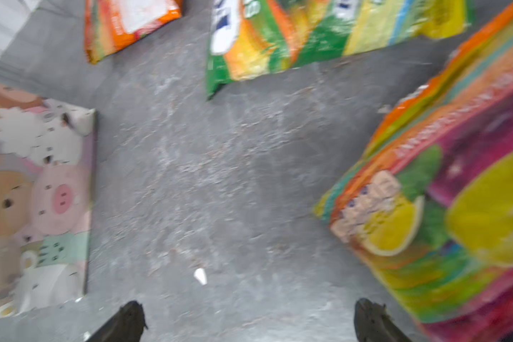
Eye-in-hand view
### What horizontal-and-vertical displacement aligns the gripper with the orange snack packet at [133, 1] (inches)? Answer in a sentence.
Relative to where the gripper currently aims, the orange snack packet at [133, 1] lies 4.3 inches to the left and 4.9 inches up.

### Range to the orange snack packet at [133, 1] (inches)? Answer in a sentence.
The z-distance from the camera to the orange snack packet at [133, 1] is 9.4 inches.

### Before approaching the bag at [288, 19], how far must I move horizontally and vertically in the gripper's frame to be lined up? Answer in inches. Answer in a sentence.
Move the gripper 1.0 inches to the right and 4.0 inches up.

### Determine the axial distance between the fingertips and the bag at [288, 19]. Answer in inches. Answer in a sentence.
Along the tool axis, the bag at [288, 19] sits beyond the tool tip by 3.9 inches.

